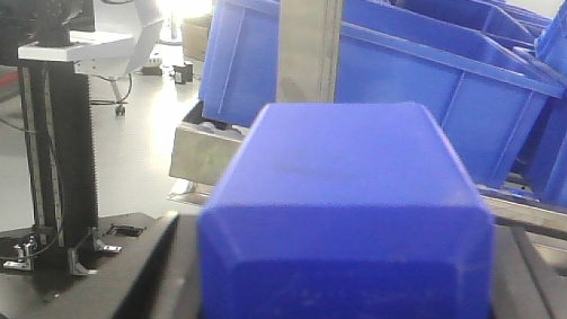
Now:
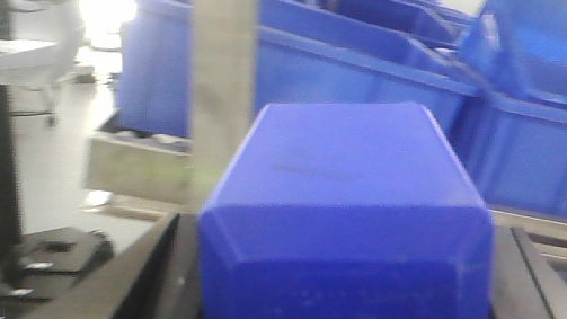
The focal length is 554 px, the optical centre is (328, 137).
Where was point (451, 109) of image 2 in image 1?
[535, 110]
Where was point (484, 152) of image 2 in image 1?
out of view
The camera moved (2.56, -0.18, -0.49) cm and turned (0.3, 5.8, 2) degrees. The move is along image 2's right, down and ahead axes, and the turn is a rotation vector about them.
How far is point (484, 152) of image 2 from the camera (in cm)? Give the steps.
Match in image 1: out of view, so can't triangulate
Depth by eye ≈ 79.3 cm
